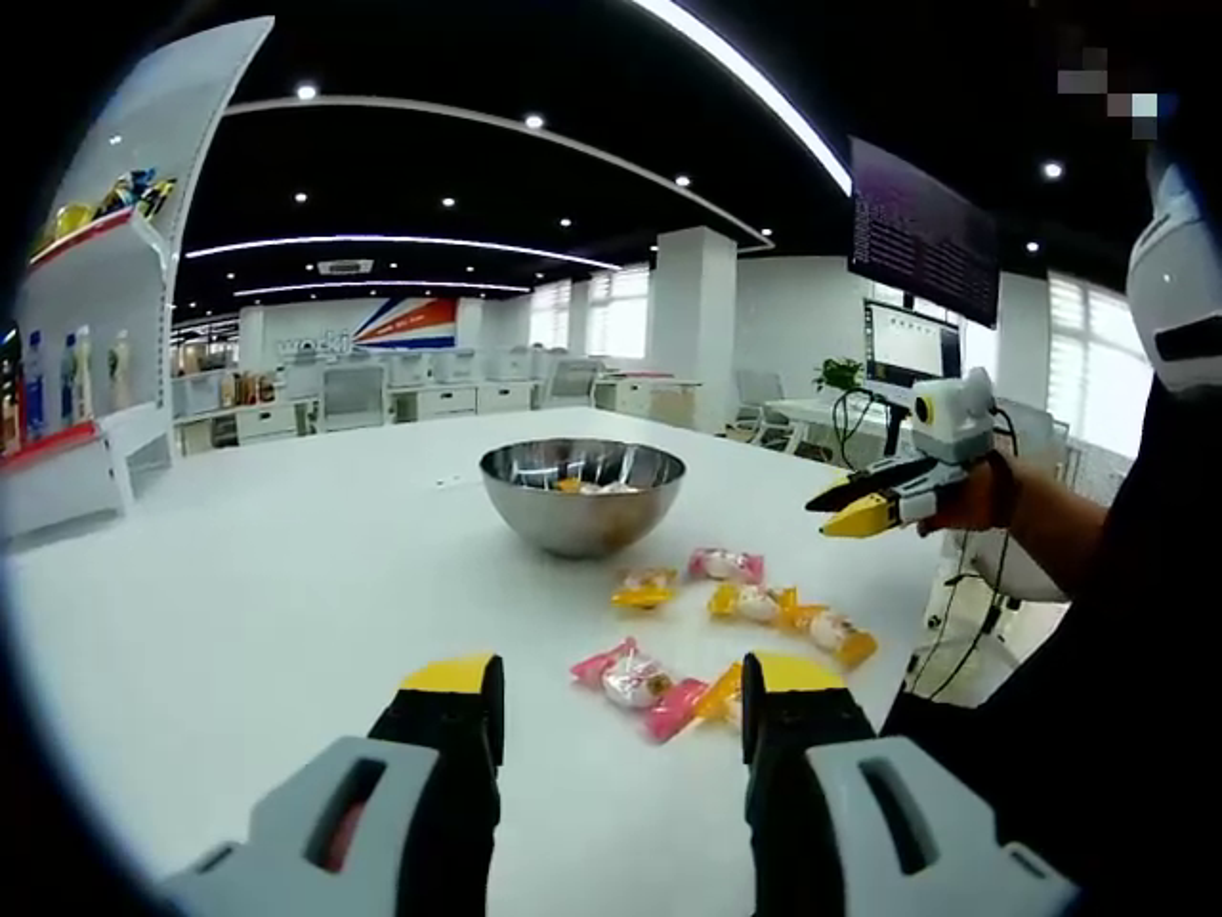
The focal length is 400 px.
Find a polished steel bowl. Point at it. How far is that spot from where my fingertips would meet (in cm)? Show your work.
Where the fingertips would meet: at (615, 621), depth ≈ 12.4 cm
Polished steel bowl: at (524, 472), depth ≈ 41.9 cm
Forward = object depth − fingertip depth = 41.9 − 12.4 = 29.5 cm
Right of the fingertips ≈ -10.3 cm
Down from the fingertips ≈ -4.3 cm
Total distance = √(forward² + right² + down²) = √(29.5² + (-10.3)² + (-4.3)²) = 31.5 cm
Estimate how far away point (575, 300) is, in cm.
602.9
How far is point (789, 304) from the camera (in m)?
4.59
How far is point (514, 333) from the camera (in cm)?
638.7
